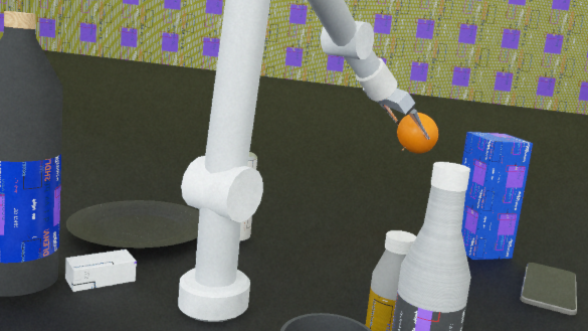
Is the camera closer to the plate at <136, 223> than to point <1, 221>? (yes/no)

No

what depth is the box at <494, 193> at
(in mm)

879

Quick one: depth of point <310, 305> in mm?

709

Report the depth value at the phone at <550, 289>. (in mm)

795

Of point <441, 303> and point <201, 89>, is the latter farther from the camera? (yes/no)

Yes

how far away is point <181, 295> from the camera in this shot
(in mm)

662

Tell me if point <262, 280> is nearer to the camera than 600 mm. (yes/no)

No

